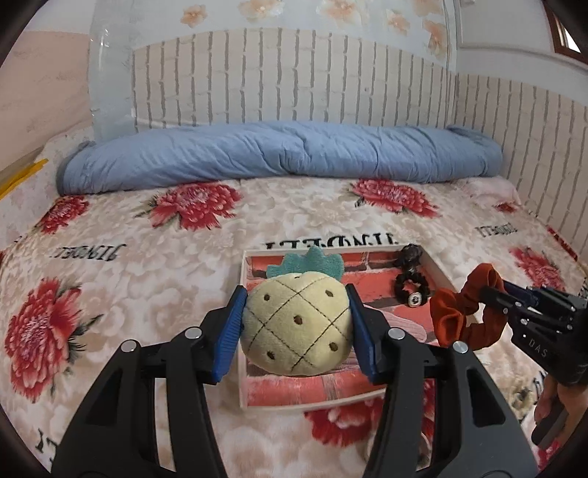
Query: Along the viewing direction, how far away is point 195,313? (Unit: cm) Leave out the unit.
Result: 27.6
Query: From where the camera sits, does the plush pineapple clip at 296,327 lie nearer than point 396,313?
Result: Yes.
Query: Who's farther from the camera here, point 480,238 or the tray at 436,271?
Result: point 480,238
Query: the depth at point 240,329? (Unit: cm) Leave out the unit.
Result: 9.9
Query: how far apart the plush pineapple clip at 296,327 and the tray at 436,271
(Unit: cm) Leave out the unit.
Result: 36.2
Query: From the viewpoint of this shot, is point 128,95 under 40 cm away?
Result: No.
